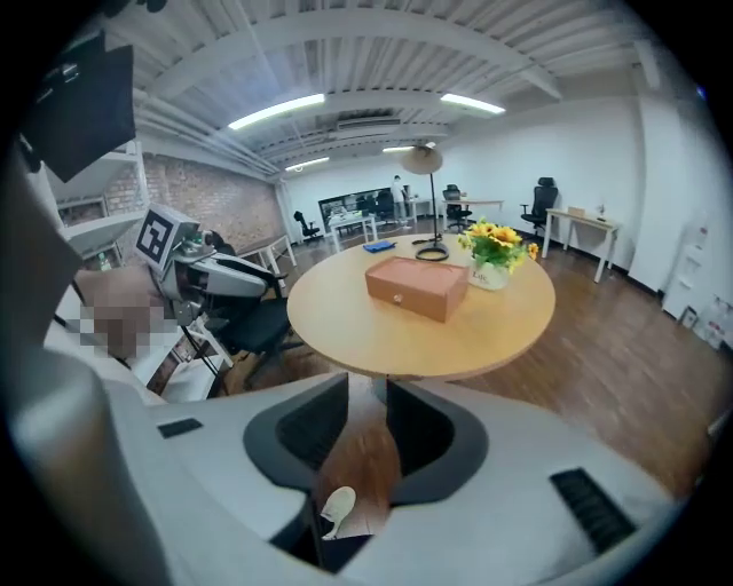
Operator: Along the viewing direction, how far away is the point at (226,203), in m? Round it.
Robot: Roughly 2.40 m.
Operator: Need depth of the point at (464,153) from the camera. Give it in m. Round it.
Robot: 3.25 m from the camera.
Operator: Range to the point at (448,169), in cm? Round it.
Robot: The point at (448,169) sits about 398 cm away.
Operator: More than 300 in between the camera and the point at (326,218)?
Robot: No.
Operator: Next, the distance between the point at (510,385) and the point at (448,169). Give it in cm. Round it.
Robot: About 525 cm apart.
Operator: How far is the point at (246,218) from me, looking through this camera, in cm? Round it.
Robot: Somewhere near 309 cm.
